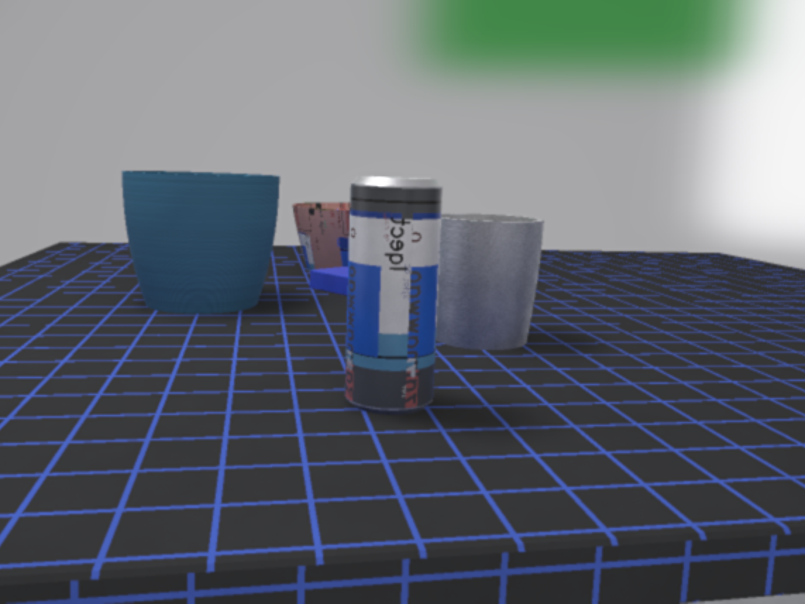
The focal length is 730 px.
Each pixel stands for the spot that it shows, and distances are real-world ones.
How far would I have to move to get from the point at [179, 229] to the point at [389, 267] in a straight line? 30.6 cm
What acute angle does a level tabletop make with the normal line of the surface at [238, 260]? 11 deg
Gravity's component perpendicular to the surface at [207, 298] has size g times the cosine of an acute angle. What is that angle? 73 deg
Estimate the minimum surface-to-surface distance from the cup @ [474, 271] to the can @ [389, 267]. 11.8 cm
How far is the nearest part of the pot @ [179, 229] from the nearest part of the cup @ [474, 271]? 16.4 cm
